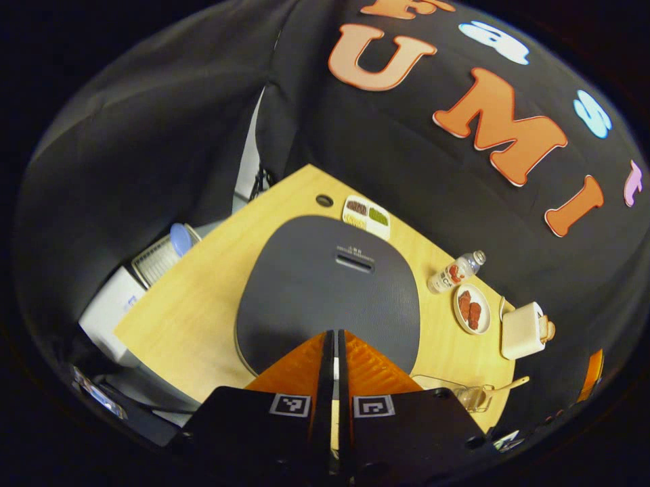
For this image, is the point at (x=365, y=322) less than 12 centimetres away from the camera? True or false?
Answer: False.
distance camera the point at (x=489, y=379)
Roughly is fine. Write numbers in words.
Answer: Forty-two centimetres.
Roughly how far is the point at (x=365, y=322) from the point at (x=267, y=285) in the actual scene? Roughly is fine. Write numbers in words.
Answer: Eleven centimetres.
I wonder if the point at (x=496, y=168) is further away from the camera than the point at (x=203, y=168). True or false?
Answer: False.
So how far away from us is the point at (x=267, y=285) in this picture? Roughly is fine. Write numbers in words.
Answer: Twenty centimetres.
